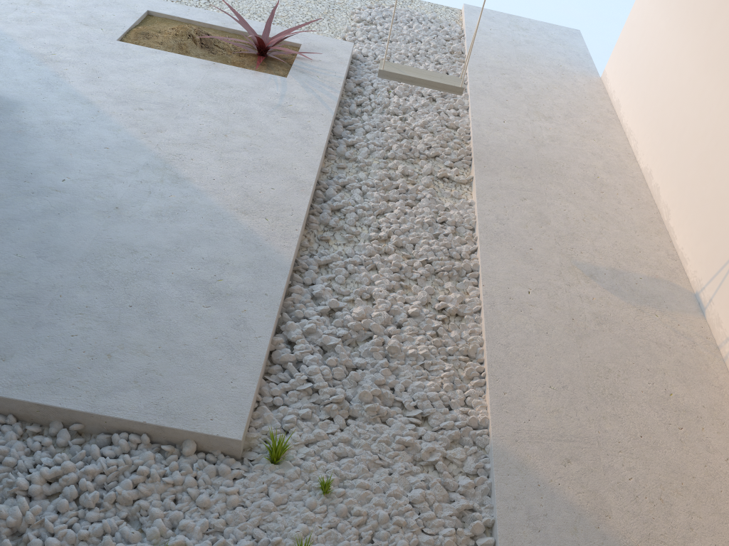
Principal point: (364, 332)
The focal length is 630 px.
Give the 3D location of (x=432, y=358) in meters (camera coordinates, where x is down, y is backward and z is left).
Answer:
(0.10, -2.44, -0.26)

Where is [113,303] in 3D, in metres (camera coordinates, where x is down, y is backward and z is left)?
(-0.10, -2.25, 0.90)

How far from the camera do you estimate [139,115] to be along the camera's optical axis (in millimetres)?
3167

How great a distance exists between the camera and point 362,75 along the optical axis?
13.7ft

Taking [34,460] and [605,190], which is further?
[605,190]

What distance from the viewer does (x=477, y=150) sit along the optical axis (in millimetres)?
3685

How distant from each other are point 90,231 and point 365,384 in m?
1.26

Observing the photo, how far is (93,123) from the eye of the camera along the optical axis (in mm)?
3041

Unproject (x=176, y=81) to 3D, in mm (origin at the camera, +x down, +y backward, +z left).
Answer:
(-1395, -3489, 1045)

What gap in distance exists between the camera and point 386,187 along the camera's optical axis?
10.8 feet

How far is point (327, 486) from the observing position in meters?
1.91

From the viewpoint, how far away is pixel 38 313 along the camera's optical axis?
2.15m

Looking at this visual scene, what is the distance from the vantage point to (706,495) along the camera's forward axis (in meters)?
2.19

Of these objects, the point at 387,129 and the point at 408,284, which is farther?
the point at 387,129

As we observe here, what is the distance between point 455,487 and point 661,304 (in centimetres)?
153

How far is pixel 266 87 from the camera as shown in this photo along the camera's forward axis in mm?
3636

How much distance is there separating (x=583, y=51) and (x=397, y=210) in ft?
10.6

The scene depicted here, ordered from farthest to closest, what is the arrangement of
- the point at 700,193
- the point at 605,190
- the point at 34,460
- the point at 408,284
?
the point at 605,190, the point at 700,193, the point at 408,284, the point at 34,460

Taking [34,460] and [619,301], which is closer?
[34,460]

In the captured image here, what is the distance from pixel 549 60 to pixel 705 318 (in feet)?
9.54

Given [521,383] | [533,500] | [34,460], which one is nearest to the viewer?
[34,460]

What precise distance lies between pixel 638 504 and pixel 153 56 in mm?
3426

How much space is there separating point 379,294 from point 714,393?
1427 mm
